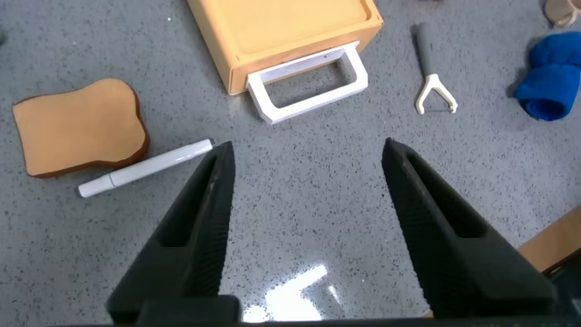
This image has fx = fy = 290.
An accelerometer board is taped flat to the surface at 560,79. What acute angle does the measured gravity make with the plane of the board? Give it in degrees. 57
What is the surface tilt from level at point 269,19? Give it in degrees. 2
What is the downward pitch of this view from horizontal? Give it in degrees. 72
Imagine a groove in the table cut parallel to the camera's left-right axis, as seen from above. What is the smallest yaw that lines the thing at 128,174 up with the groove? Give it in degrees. 25
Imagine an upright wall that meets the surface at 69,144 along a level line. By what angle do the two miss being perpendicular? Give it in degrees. 2
